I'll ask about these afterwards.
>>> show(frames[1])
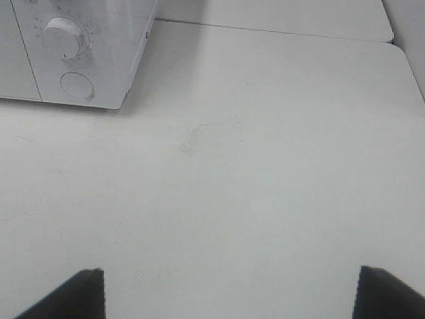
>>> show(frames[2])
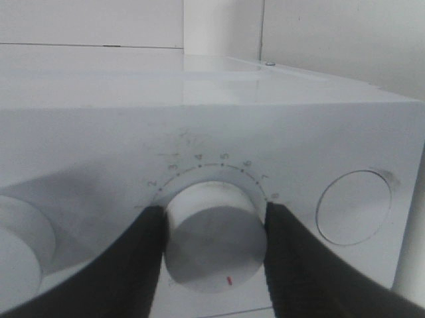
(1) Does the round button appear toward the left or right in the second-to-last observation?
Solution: Left
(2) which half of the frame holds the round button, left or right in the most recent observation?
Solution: Right
